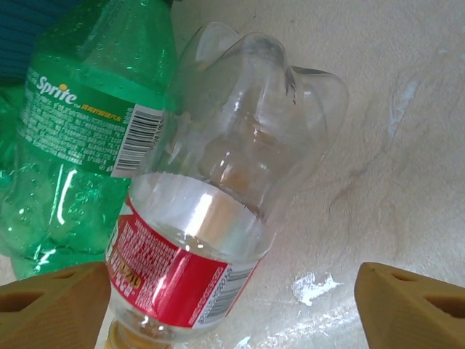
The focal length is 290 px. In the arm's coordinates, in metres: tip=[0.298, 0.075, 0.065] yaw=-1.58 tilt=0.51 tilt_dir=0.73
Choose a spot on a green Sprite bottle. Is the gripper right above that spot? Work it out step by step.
Green Sprite bottle: pixel (80, 138)
Where the gripper would land: (233, 275)
Error right in the image: about -0.056 m
Error up in the image: about 0.045 m
Image right, in the arm's axes = (cos(yaw), sin(yaw)) = (cos(-1.58), sin(-1.58)) = (-0.009, -1.000)
Image up, in the arm's axes = (-sin(yaw), cos(yaw)) = (1.000, -0.009)
Move = error right * image right + error up * image up = -0.056 * (-0.009, -1.000) + 0.045 * (1.000, -0.009) = (0.046, 0.056) m
Target = tip + move = (0.298, 0.075) + (0.046, 0.056) = (0.344, 0.131) m
Distance to move = sqrt(0.046^2 + 0.056^2) = 0.072 m
Lined up (within 0.02 m)? 0.072 >= 0.02, so no
